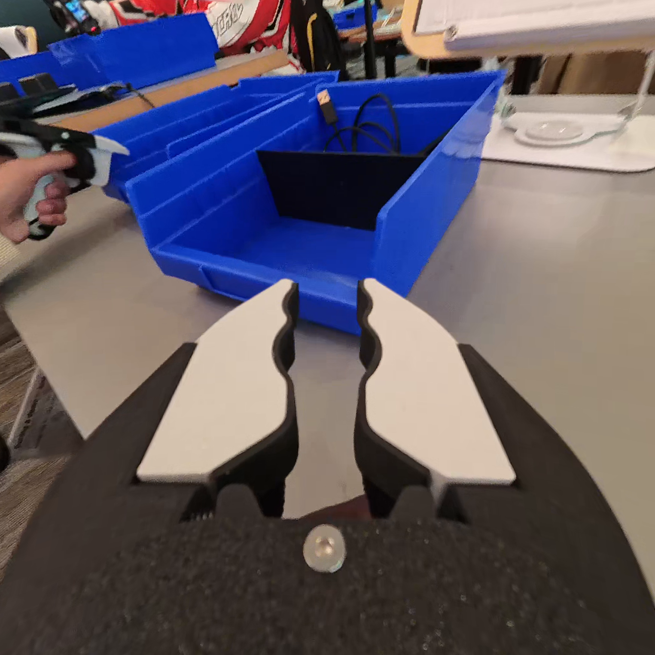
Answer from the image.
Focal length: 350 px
| pixel (435, 65) minus pixel (440, 388) depth | 223.0 centimetres. |
| pixel (394, 13) minus pixel (129, 431) depth | 222.3 centimetres. |
| pixel (342, 352) minus pixel (251, 636) depth | 19.5 centimetres. |
